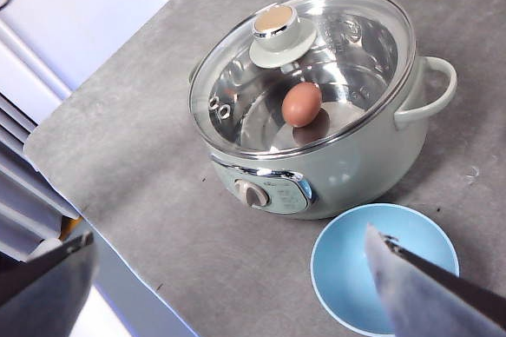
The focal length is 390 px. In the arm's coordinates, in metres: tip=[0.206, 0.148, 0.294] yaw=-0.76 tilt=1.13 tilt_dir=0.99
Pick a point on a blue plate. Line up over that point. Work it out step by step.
Blue plate: pixel (341, 274)
Going straight down, the gripper lands: below the image
Gap right in the image ~ 0.016 m
Gap up in the image ~ 0.106 m
Image right, in the arm's axes = (cos(yaw), sin(yaw)) = (cos(-0.76), sin(-0.76)) = (0.725, -0.689)
Image up, in the arm's axes = (-sin(yaw), cos(yaw)) = (0.689, 0.725)
Move = gap right * image right + gap up * image up = 0.016 * (0.725, -0.689) + 0.106 * (0.689, 0.725) = (0.085, 0.066) m
Goal = tip + move = (0.206, 0.148) + (0.085, 0.066) = (0.291, 0.214) m
Distance to move = sqrt(0.085**2 + 0.066**2) = 0.108 m
Already lined up (within 0.02 m)? 0.108 >= 0.02, so no
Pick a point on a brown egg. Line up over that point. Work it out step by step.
Brown egg: pixel (302, 99)
Going straight down, the gripper lands: below the image
Gap right in the image ~ 0.016 m
Gap up in the image ~ 0.281 m
Image right, in the arm's axes = (cos(yaw), sin(yaw)) = (cos(-0.76), sin(-0.76)) = (0.725, -0.689)
Image up, in the arm's axes = (-sin(yaw), cos(yaw)) = (0.689, 0.725)
Move = gap right * image right + gap up * image up = 0.016 * (0.725, -0.689) + 0.281 * (0.689, 0.725) = (0.205, 0.193) m
Goal = tip + move = (0.206, 0.148) + (0.205, 0.193) = (0.411, 0.341) m
Distance to move = sqrt(0.205**2 + 0.193**2) = 0.282 m
Already lined up (within 0.02 m)? 0.282 >= 0.02, so no
